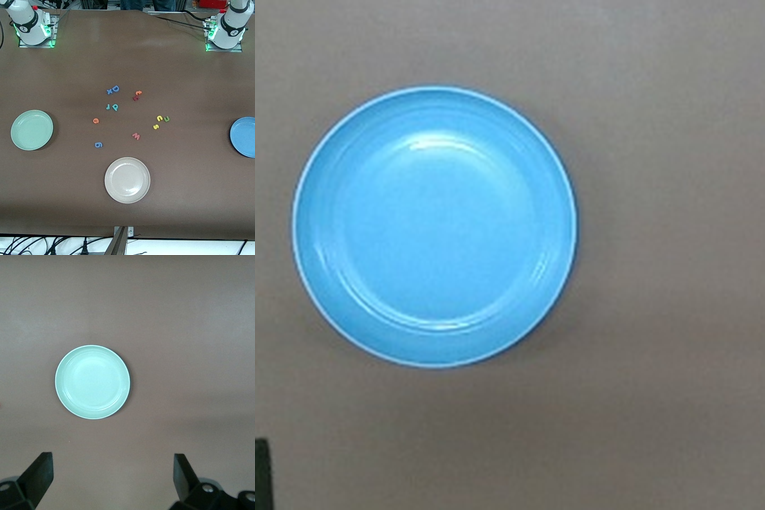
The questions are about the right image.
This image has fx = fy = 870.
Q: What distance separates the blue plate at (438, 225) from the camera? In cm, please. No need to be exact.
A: Looks like 63 cm.
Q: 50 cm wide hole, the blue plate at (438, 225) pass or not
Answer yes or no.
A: yes
